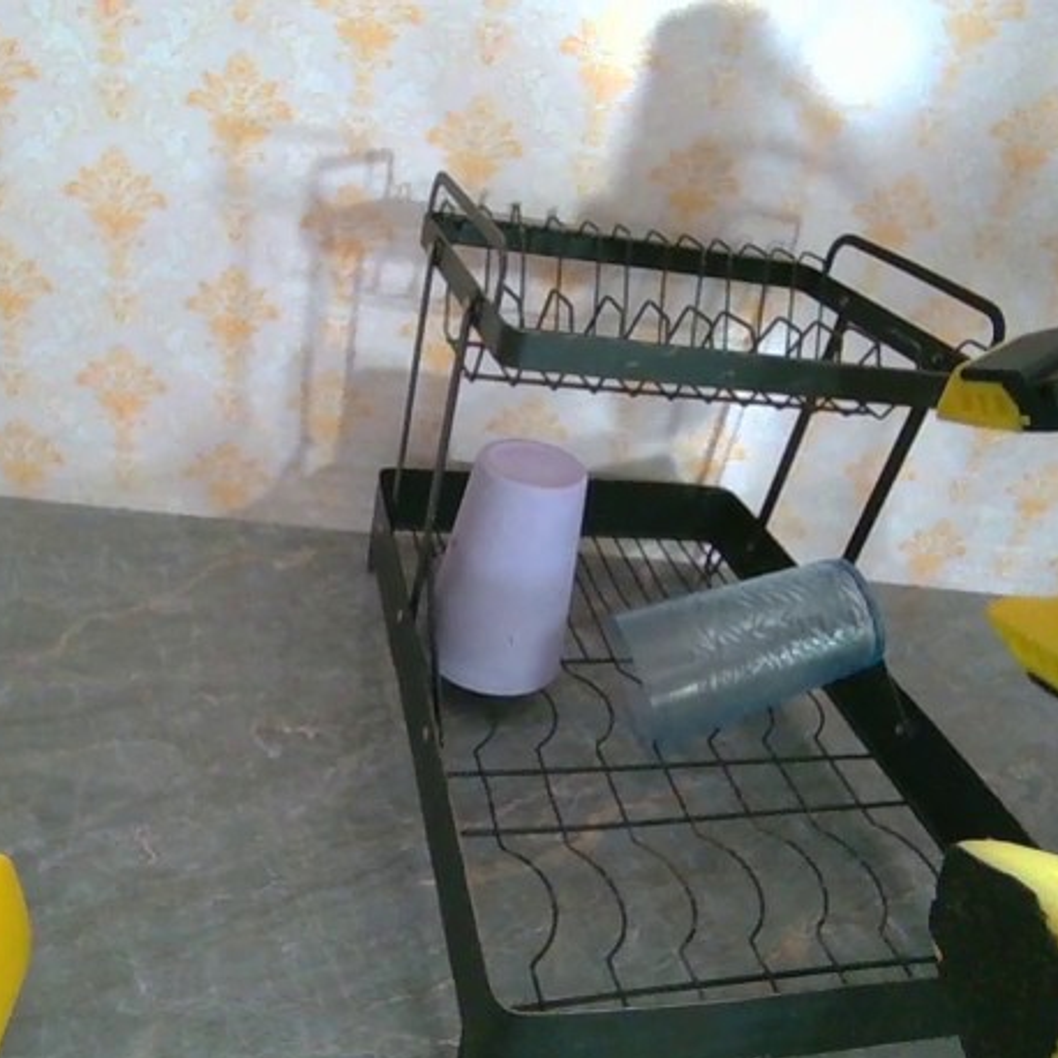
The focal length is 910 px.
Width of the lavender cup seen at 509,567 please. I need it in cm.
Approximately 7.4 centimetres
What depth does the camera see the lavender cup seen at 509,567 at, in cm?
Approximately 48.0 centimetres
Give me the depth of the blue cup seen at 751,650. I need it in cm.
Approximately 49.8 centimetres
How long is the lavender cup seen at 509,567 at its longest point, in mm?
Approximately 143 millimetres
